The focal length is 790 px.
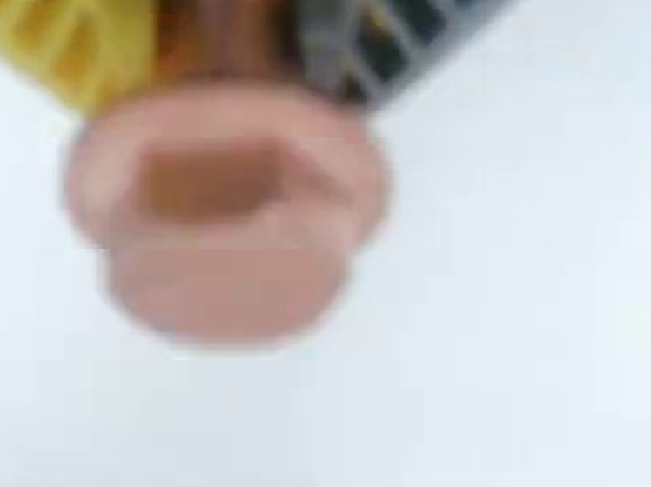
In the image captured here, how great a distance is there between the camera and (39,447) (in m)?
0.289

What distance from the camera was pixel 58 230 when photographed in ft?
1.007

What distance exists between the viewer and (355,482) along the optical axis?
31.9 cm

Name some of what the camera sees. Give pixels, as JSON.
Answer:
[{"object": "orange flanged plastic bolt", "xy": [227, 220]}]

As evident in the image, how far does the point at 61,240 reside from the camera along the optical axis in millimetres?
306

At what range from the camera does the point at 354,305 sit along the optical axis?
0.333m

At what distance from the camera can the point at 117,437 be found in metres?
0.298

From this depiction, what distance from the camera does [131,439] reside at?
0.299 meters
